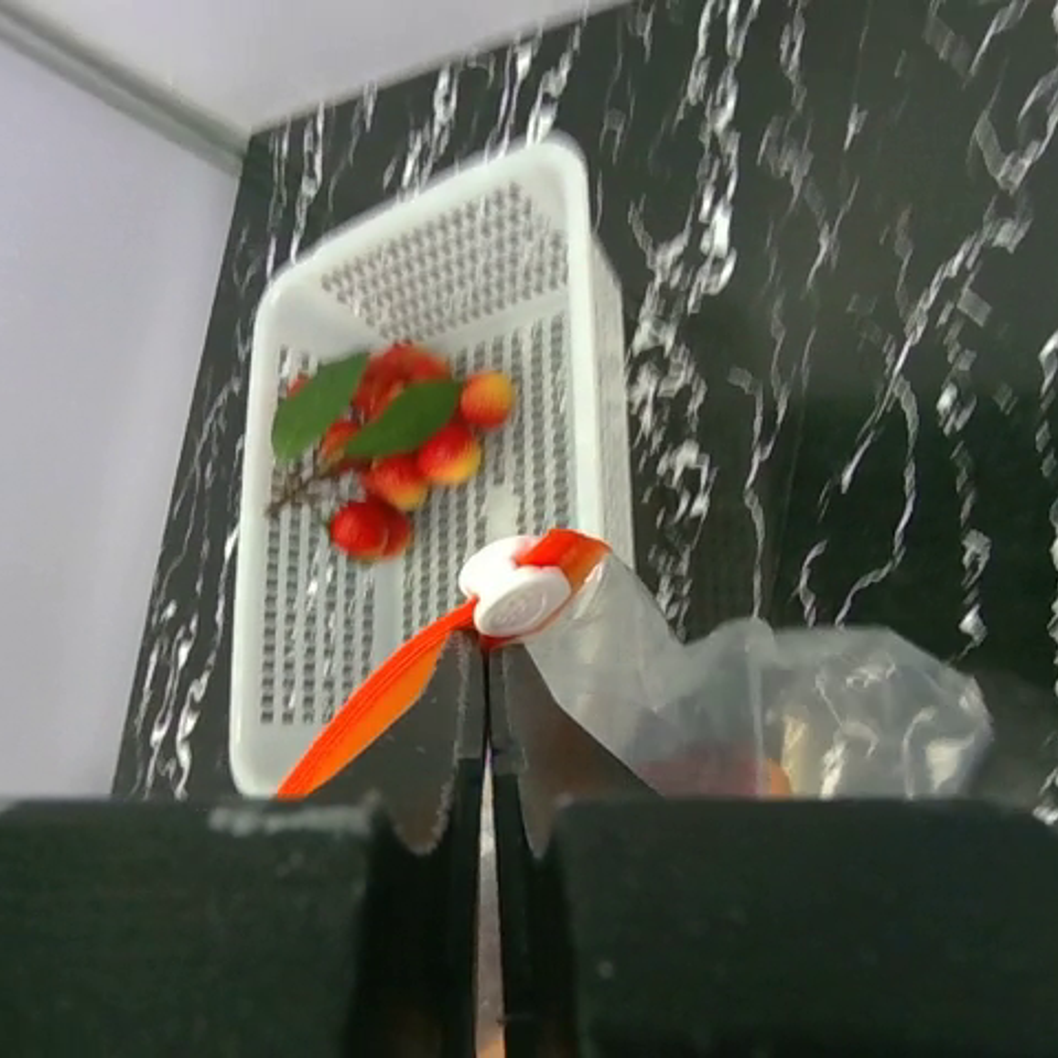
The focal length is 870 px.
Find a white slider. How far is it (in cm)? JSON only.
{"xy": [525, 591], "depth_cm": 13.6}
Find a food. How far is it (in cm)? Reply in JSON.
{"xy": [384, 441], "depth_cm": 49.0}
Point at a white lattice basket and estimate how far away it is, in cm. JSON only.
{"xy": [446, 287], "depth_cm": 55.6}
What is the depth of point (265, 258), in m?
0.785
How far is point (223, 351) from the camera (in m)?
0.801
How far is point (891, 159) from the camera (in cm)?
43.8
